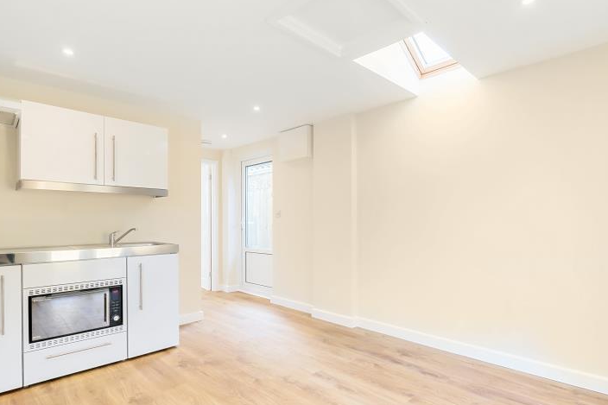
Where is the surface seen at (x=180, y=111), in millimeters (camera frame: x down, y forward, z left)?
(-1016, 3974, 1382)

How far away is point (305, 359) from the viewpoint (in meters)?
2.91

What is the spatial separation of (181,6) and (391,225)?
268 cm

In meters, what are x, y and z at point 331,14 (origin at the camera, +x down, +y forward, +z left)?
(-1.18, 2.18, -0.18)

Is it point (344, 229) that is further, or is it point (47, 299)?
point (344, 229)

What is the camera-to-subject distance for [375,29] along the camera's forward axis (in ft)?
7.61

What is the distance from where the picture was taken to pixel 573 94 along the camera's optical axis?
248 cm

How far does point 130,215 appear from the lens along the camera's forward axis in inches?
145

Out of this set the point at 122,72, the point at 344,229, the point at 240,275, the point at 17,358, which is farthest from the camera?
the point at 240,275

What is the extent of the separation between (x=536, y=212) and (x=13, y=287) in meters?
4.01

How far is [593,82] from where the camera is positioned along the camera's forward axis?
7.85 ft

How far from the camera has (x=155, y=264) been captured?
3190 millimetres

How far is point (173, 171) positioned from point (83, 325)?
1.84 metres

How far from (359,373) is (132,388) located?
5.64ft

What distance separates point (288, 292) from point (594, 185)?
3.71 meters

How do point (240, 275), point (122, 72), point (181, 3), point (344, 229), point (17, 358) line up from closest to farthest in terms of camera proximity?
point (181, 3)
point (17, 358)
point (122, 72)
point (344, 229)
point (240, 275)

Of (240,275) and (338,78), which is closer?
(338,78)

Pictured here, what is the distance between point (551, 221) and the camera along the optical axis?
2530 mm

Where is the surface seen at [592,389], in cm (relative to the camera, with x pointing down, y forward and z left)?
(136, 224, -210)

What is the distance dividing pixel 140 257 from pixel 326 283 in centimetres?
214

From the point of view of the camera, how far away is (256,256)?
5643 mm

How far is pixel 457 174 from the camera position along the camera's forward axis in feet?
10.2

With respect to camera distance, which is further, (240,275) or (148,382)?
(240,275)
